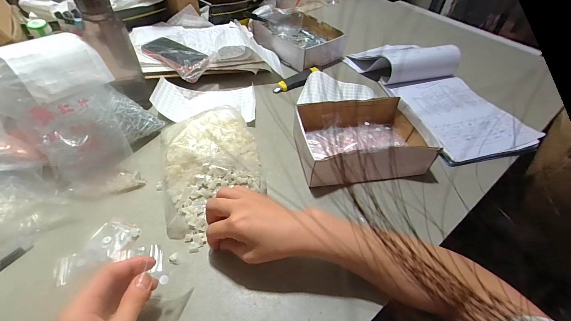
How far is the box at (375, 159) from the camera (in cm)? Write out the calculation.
Edges: (301, 163), (438, 148)
Real size ≈ 26.1 cm
Apparent size = √((438 − 301)² + (163 − 148)²) = 138 px
Focal length ≈ 270 px
Distance from the camera = focal length × real size ÷ apparent size = 270 × 26.1 ÷ 138 = 51.1 cm
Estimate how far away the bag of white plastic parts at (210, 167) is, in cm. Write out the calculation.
Edges: (197, 115), (197, 251)
Real size ≈ 22.6 cm
Apparent size = 251 − 115 = 136 px
Distance from the camera = focal length × real size ÷ apparent size = 270 × 22.6 ÷ 136 = 44.9 cm
